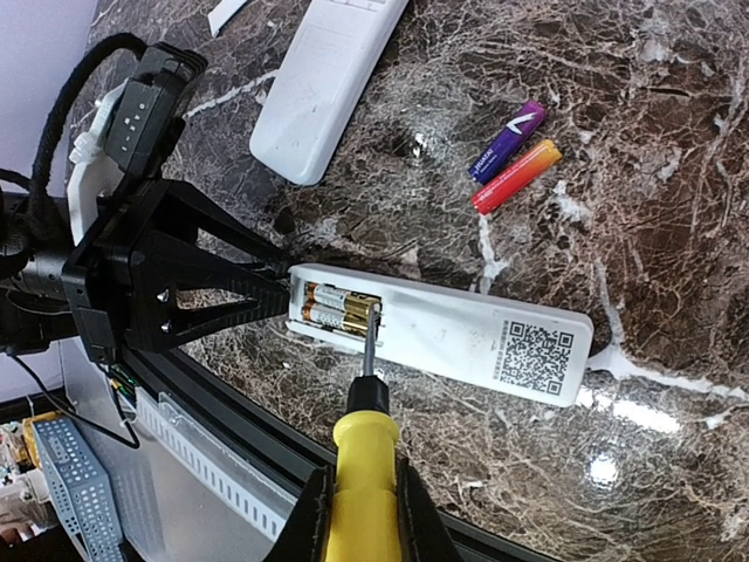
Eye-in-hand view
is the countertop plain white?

No, it's brown with pale veins.

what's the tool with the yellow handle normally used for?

It's a screwdriver, normally used for turning screws.

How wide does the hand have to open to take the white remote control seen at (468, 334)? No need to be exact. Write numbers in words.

four centimetres

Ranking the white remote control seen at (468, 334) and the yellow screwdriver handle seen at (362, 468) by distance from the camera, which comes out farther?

the white remote control

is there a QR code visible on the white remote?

Yes, near its right end.

